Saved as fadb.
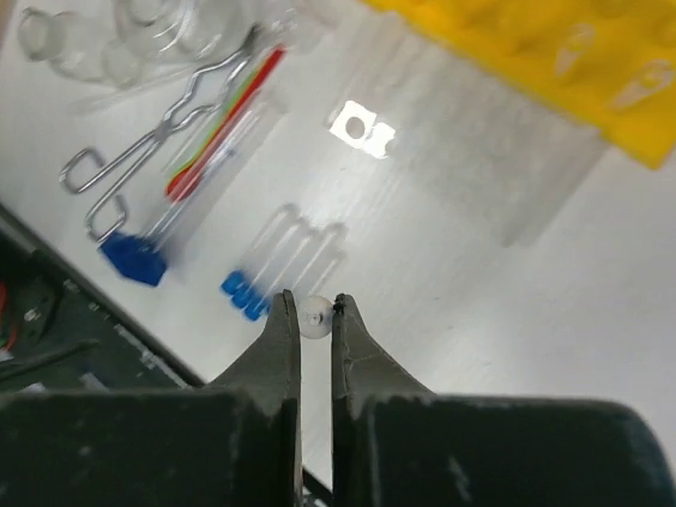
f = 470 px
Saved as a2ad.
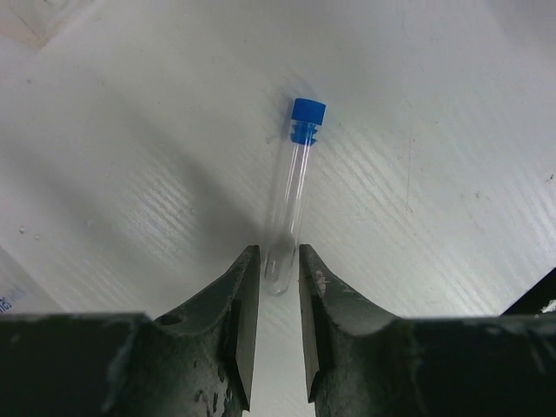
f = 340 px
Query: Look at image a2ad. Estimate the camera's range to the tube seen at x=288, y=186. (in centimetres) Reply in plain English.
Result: The tube seen at x=288, y=186 has a depth from the camera of 14.8 centimeters.
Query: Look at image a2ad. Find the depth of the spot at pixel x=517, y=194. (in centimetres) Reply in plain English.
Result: From the lens, the spot at pixel x=517, y=194 is about 16.5 centimeters away.
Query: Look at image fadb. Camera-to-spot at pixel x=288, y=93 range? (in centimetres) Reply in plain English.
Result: The spot at pixel x=288, y=93 sits 32.8 centimeters from the camera.
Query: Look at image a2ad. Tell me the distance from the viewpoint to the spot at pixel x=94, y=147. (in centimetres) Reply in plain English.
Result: The camera depth at the spot at pixel x=94, y=147 is 13.3 centimeters.
